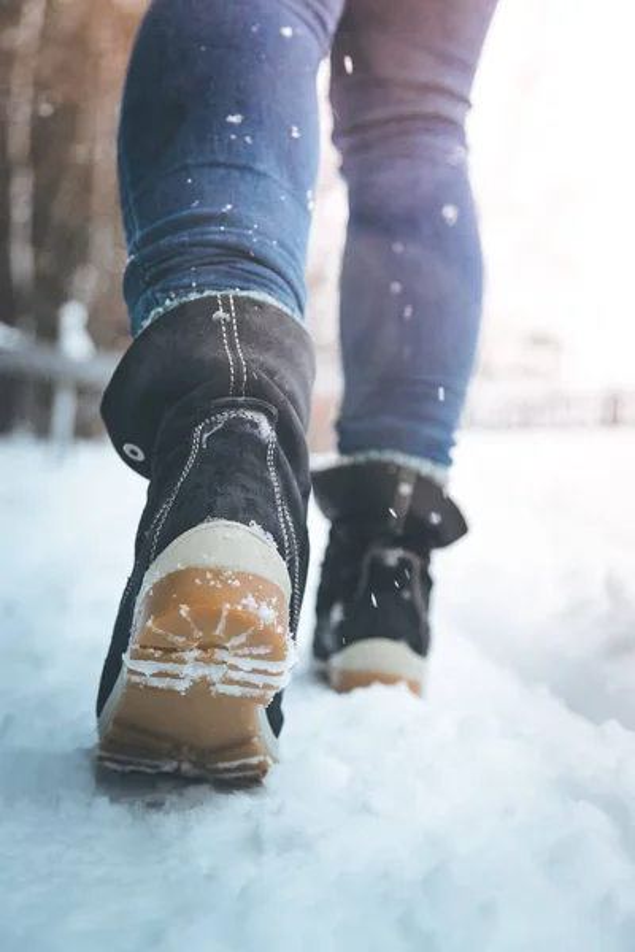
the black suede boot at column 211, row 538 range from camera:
72.2 cm.
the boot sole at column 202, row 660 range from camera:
71.6 cm.
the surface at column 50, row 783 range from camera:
79.0 cm.
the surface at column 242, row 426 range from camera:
77.4 cm.
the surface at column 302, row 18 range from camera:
88.4 cm.
